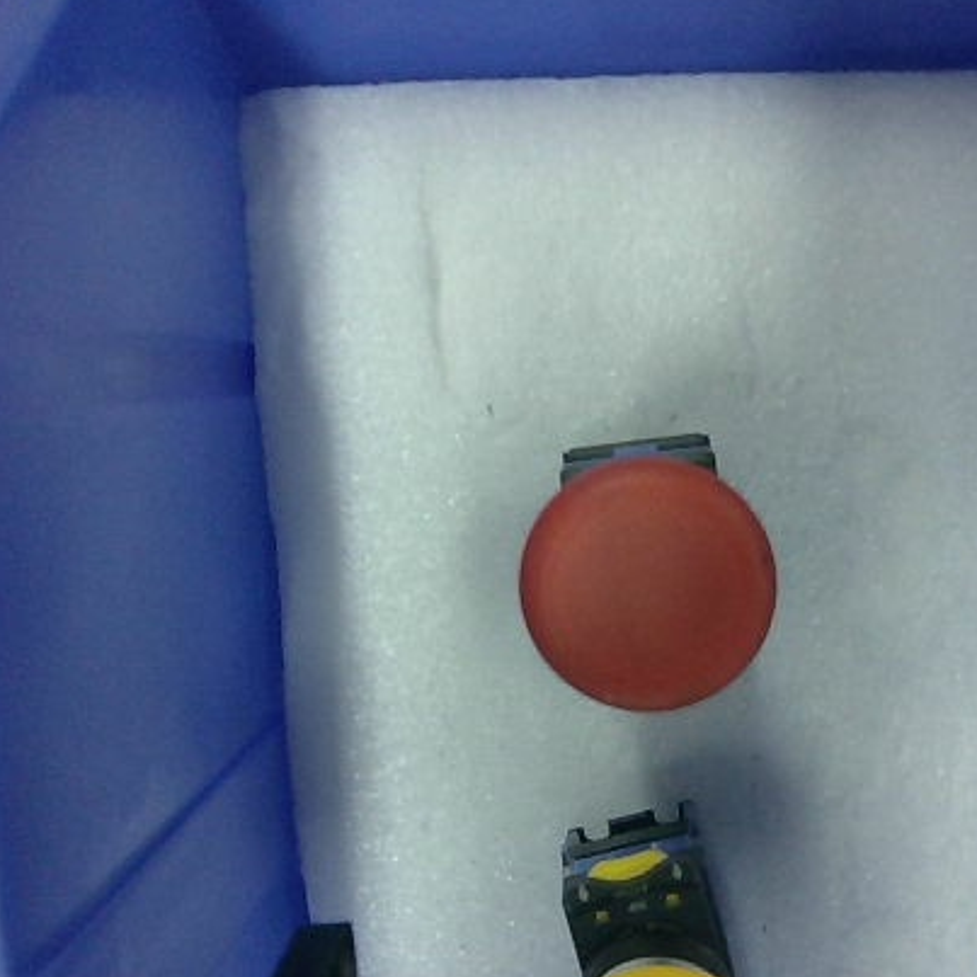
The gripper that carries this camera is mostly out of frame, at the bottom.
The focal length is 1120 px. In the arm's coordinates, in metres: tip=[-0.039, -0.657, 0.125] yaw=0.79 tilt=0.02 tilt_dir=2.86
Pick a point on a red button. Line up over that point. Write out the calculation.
Red button: at (650, 573)
Going straight down, the gripper lands at: (641, 773)
Gap right in the picture ≈ -0.001 m
Gap up in the picture ≈ 0.054 m
Picture right, in the arm's axes = (cos(yaw), sin(yaw)) = (cos(0.79), sin(0.79)) = (0.704, 0.710)
Picture up, in the arm's axes = (-sin(yaw), cos(yaw)) = (-0.710, 0.704)
Move = gap right × picture right + gap up × picture up = -0.001 × (0.704, 0.710) + 0.054 × (-0.710, 0.704) = (-0.039, 0.037) m
New position = tip + move = (-0.039, -0.657) + (-0.039, 0.037) = (-0.078, -0.620) m
Length of the move = √((-0.039)² + 0.037²) = 0.054 m
Already lined up (within 0.02 m)? 0.054 ≥ 0.02, so no
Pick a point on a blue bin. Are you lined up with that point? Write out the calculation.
Blue bin: at (47, 272)
Going straight down, the gripper lands at: (641, 773)
Gap right in the picture ≈ -0.086 m
Gap up in the picture ≈ 0.099 m
Picture right, in the arm's axes = (cos(yaw), sin(yaw)) = (cos(0.79), sin(0.79)) = (0.704, 0.710)
Picture up, in the arm's axes = (-sin(yaw), cos(yaw)) = (-0.710, 0.704)
Move = gap right × picture right + gap up × picture up = -0.086 × (0.704, 0.710) + 0.099 × (-0.710, 0.704) = (-0.131, 0.009) m
New position = tip + move = (-0.039, -0.657) + (-0.131, 0.009) = (-0.170, -0.648) m
Length of the move = √((-0.131)² + 0.009²) = 0.131 m
Lined up (within 0.02 m)? 0.131 ≥ 0.02, so no
